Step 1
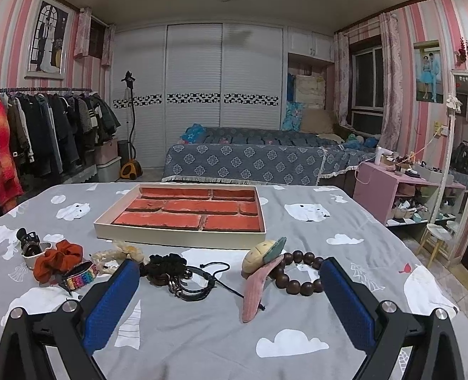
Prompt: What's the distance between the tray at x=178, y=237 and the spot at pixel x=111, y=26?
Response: About 4.07 m apart.

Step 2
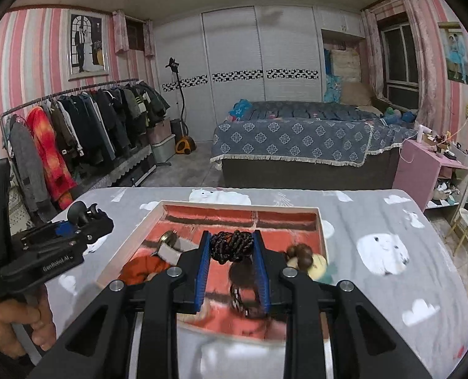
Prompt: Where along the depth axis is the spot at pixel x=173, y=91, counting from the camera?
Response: 3.11 m.

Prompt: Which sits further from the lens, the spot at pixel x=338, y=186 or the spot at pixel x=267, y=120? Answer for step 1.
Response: That's the spot at pixel x=267, y=120.

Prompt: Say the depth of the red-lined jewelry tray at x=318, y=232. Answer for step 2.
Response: Looks like 0.30 m.

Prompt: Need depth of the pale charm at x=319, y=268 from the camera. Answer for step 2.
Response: 0.20 m from the camera.

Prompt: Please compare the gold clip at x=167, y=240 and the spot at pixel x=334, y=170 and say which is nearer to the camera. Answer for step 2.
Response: The gold clip at x=167, y=240 is nearer the lens.

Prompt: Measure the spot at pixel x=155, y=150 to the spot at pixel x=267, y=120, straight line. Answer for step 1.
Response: Straight line: 1.95 m.

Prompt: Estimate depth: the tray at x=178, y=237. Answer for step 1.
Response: It's about 0.37 m away.

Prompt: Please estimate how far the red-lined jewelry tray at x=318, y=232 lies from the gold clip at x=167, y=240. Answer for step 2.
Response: Just about 0.24 m.

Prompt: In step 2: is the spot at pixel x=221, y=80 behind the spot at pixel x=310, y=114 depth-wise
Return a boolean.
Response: True

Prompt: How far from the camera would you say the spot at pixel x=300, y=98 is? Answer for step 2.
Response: It's 2.90 m away.

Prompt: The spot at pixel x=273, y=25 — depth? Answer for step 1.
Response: It's about 2.95 m away.

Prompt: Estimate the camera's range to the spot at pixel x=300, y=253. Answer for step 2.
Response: Somewhere near 0.22 m.

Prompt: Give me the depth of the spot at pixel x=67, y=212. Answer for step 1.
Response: It's 0.46 m away.

